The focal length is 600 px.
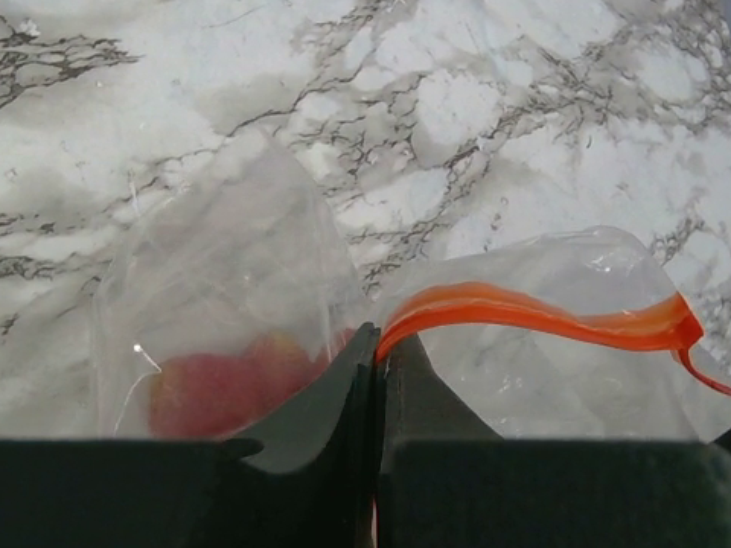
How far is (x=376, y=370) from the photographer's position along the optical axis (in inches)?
4.38

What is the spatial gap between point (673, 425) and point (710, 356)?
0.08m

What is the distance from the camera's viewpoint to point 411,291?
305 mm

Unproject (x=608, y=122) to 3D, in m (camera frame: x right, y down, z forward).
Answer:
(0.175, -0.109, 0.416)

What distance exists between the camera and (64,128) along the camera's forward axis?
0.23m

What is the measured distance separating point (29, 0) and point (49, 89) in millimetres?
34

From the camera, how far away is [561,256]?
369 mm

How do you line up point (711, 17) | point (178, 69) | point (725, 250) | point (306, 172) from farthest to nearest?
point (711, 17) → point (725, 250) → point (306, 172) → point (178, 69)

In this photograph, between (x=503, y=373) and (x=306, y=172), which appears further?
(x=503, y=373)

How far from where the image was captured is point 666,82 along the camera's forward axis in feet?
1.53

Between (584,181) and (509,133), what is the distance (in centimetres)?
7.2

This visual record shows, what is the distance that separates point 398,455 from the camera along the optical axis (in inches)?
1.32

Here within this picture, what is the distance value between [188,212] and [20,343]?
76mm

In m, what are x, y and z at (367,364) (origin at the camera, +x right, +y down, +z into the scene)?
(0.001, 0.017, 0.111)

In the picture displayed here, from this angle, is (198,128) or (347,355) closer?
(347,355)

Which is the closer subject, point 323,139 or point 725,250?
point 323,139

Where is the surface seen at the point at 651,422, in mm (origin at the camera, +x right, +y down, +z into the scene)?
(195, 102, 395)

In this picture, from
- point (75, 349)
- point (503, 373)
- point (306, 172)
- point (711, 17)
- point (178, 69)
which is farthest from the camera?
point (711, 17)

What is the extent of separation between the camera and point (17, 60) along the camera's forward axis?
0.737ft

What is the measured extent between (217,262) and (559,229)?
0.727 feet

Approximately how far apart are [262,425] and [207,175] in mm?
189

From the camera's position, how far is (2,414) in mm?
210

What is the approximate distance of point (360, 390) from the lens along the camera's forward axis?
9.9 cm
